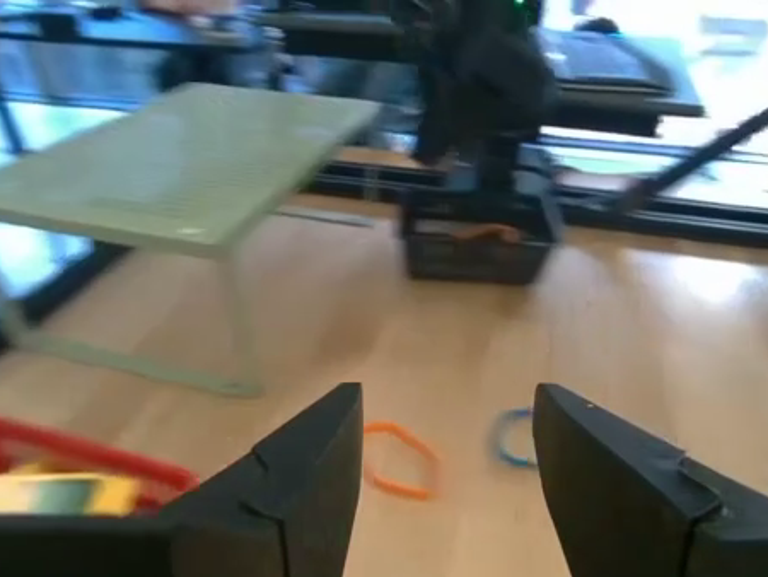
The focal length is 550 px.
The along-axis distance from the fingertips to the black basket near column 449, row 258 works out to forty-one centimetres.
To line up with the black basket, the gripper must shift right.
